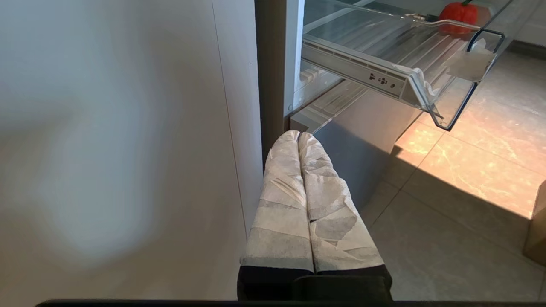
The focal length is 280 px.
Question: What distance is the spot near 384,47 from the camera at (millimeters)? A rough figure will do. Format: JSON
Answer: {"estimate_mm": 633}

Question: Report the depth value at the spot at 67,139. In millimeters, please. A rough figure will do. Format: JSON
Answer: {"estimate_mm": 289}

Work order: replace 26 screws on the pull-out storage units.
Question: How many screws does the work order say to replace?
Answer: The work order says to replace 26 screws.

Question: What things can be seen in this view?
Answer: A pale smooth panel, a clear pull-out bin or shelf with a dark metal handle, a round red object, a tiled floor and two tape-wrapped gripper fingers.

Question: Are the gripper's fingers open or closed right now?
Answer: Closed, fingers together.

Question: i need the depth for the spot at 444,139
In millimeters, please. A rough figure will do. Format: JSON
Answer: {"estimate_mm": 1747}

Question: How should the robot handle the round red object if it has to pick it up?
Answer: Grip it gently around its sides and lift it slowly so it isn't squashed or dropped.

